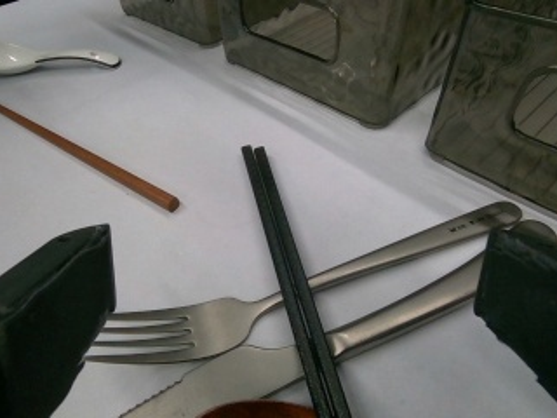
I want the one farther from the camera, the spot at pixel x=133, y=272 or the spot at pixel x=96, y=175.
spot at pixel x=96, y=175

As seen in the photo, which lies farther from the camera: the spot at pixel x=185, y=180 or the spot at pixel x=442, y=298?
spot at pixel x=185, y=180

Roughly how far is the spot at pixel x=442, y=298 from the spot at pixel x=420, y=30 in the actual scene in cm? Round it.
14

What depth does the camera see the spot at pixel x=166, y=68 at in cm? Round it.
30

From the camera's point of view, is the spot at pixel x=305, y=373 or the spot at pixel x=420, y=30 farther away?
spot at pixel x=420, y=30

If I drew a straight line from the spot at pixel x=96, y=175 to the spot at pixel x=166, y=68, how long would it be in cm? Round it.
13

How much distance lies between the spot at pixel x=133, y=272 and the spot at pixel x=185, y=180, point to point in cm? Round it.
6

